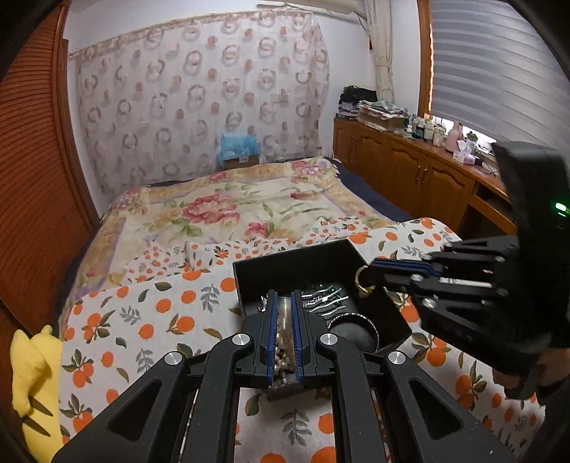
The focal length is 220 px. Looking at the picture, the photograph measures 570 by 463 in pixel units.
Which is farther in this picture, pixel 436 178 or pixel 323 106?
pixel 323 106

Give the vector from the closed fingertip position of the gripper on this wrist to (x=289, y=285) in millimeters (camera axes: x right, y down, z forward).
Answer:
(6, 14, 113)

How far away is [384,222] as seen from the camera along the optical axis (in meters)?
0.857

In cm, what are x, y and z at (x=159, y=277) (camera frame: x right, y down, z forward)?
(-39.4, 11.0, 60.1)

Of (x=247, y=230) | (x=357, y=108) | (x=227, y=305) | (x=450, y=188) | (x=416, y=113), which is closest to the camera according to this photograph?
(x=227, y=305)

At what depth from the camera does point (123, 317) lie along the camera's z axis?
21.1 centimetres

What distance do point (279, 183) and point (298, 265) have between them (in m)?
0.985

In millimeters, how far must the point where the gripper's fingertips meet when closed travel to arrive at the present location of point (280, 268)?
99

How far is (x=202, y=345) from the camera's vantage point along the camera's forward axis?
0.197 meters

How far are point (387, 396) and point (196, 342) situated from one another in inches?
7.89

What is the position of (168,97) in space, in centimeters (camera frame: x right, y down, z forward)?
(-95.4, -118.8, 132.4)

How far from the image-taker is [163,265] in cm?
63.4

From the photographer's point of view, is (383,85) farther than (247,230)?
Yes

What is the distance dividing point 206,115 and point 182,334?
6.164ft

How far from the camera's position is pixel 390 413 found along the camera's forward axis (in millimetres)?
46

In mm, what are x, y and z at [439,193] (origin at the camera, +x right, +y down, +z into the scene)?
(971, -307, 1107)

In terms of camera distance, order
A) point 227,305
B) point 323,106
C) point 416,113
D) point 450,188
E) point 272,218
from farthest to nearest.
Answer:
point 323,106 → point 416,113 → point 450,188 → point 272,218 → point 227,305

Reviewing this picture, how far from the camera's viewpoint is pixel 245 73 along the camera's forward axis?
56.56 inches

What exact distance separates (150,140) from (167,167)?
310mm

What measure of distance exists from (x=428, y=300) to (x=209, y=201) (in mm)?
1052

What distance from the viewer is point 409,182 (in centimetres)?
132.3

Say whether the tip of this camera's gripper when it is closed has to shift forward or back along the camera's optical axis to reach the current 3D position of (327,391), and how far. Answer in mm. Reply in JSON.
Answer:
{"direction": "forward", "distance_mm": 34}

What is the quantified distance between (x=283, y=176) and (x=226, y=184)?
33.1cm

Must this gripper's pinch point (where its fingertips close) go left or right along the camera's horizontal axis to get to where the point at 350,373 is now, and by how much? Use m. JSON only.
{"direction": "right", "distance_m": 0.021}

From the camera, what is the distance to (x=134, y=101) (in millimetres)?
1206

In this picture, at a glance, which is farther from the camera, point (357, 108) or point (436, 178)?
point (357, 108)

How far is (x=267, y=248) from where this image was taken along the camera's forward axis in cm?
70.2
